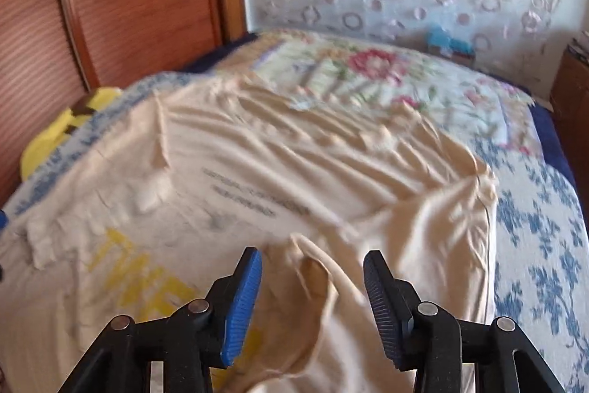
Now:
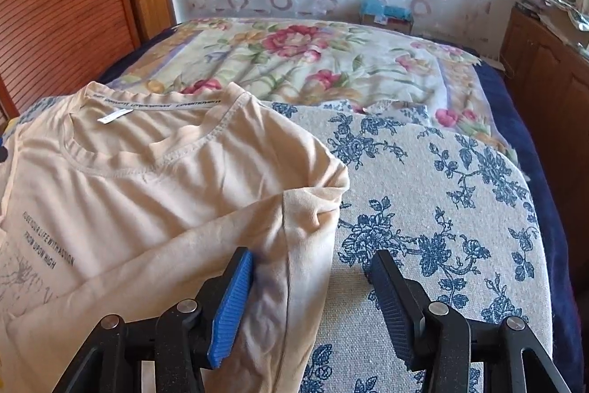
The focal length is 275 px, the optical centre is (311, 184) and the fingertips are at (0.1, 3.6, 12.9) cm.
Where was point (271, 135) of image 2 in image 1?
[448, 146]
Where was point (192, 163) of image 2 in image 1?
[396, 153]
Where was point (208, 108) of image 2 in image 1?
[390, 117]
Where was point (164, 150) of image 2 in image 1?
[371, 140]
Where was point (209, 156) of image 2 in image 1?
[409, 150]
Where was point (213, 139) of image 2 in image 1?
[403, 140]
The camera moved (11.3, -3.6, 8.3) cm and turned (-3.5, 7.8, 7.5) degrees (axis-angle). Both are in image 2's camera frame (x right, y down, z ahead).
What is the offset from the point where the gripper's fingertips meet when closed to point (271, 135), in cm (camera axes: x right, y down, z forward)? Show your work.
Match in image 1: (448, 146)
Lens distortion: too large to triangulate
Depth by eye ~ 16.7 cm
Right of the camera = (x - centre x) * depth / focal length = (271 - 311) * 16.7 / 275 = -2.4 cm
Down from the camera = (y - centre y) * depth / focal length = (135 - 184) * 16.7 / 275 = -3.0 cm
From the fingertips = (right, down, depth) - fingertips = (-2.4, -3.0, 16.7) - (0.1, 3.6, 12.9) = (-2.5, -6.6, 3.8) cm
Between the fingers? no
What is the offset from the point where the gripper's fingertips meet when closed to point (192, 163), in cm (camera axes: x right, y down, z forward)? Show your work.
Match in image 1: (396, 153)
Lens distortion: too large to triangulate
Depth by eye ~ 15.8 cm
Right of the camera ~ -7.4 cm
Down from the camera ~ -1.3 cm
From the fingertips = (right, down, depth) - fingertips = (-7.4, -1.3, 15.8) - (0.1, 3.6, 12.9) = (-7.5, -4.9, 2.9) cm
Between the fingers? no
